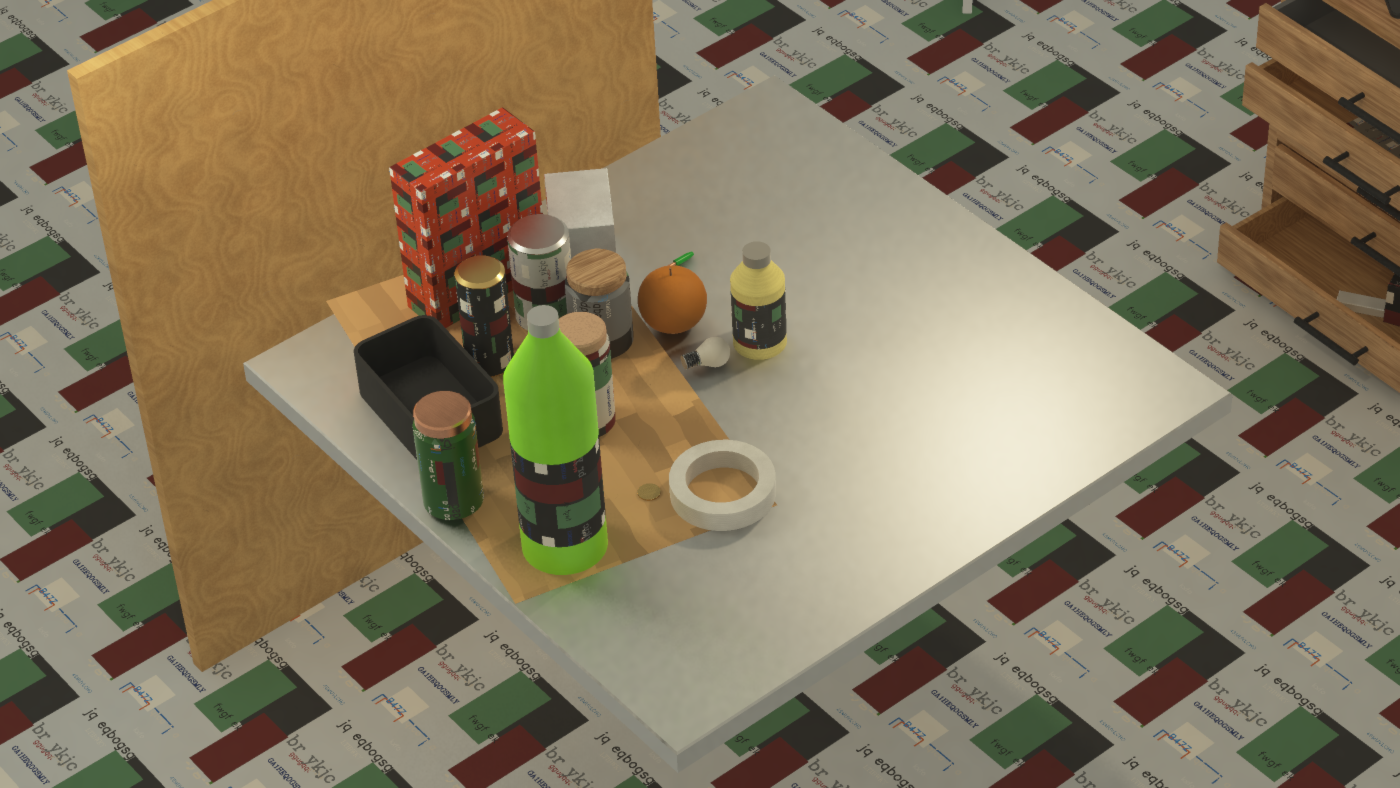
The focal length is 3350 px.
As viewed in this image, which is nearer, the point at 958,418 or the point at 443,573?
the point at 958,418

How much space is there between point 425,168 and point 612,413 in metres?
0.329

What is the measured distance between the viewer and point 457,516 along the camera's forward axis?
3428 mm

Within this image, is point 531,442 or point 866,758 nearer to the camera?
point 531,442

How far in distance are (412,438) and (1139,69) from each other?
193.1cm

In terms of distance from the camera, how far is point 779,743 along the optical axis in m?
4.115

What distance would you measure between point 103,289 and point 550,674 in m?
1.018

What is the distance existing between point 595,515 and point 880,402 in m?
0.373

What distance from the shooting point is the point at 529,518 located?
10.943 feet

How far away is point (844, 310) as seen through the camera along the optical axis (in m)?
3.651

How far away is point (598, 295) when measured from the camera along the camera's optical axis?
139.38 inches

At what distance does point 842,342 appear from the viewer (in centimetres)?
361.3

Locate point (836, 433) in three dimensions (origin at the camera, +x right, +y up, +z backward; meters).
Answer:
(0.143, -0.041, -3.510)

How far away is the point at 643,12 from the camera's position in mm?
4136

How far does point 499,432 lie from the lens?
3523 mm

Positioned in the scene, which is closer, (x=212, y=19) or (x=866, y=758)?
(x=212, y=19)

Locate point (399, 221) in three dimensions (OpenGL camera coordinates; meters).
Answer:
(-0.323, 0.185, -3.595)

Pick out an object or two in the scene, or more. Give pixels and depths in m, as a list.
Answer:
- bin [421,371]: 3.602 m
